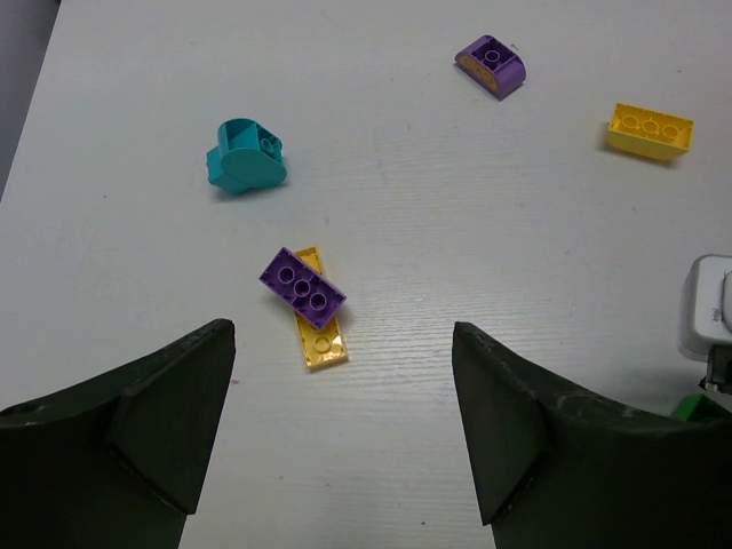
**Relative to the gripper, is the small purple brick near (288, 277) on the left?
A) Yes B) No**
A) Yes

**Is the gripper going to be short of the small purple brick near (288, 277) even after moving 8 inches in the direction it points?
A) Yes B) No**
B) No

